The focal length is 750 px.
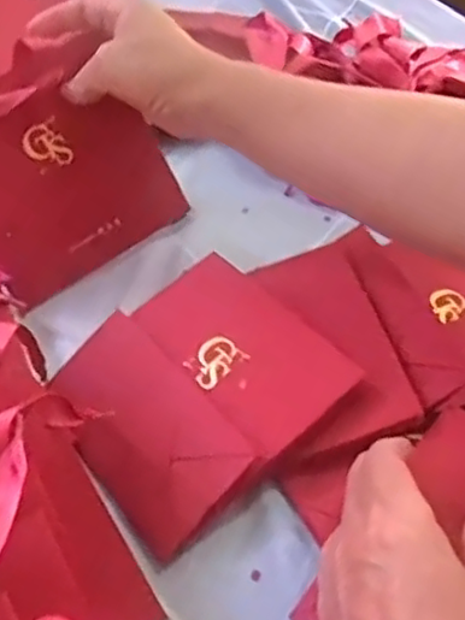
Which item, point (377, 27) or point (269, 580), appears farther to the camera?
point (377, 27)

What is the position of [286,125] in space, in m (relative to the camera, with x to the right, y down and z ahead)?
(0.029, -0.101, 0.406)

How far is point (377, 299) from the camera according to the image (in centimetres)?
44.6

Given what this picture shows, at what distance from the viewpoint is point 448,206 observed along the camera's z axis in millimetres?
367

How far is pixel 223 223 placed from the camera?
0.557 meters

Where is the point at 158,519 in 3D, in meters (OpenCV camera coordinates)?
(-0.036, 0.103, 0.372)

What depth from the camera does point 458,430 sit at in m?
0.387

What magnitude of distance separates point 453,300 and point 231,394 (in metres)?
0.160

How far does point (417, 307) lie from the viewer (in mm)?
449

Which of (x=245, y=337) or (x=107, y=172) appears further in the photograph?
(x=107, y=172)

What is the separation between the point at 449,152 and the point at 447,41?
453mm

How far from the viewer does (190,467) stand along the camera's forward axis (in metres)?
0.379

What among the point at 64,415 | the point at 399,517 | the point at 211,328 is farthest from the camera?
the point at 211,328

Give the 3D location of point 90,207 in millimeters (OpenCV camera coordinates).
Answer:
(-104, -75, 548)

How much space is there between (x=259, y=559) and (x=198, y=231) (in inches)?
10.06

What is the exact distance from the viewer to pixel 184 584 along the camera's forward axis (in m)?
0.362

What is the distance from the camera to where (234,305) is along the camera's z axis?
1.463ft

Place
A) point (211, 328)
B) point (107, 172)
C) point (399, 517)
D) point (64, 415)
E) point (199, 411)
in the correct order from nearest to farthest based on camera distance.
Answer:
point (399, 517) < point (64, 415) < point (199, 411) < point (211, 328) < point (107, 172)

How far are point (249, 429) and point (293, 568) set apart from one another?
0.070 m

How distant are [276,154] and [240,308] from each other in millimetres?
92

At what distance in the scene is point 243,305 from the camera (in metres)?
0.444

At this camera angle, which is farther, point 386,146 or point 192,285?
point 192,285

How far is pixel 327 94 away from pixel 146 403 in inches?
7.61
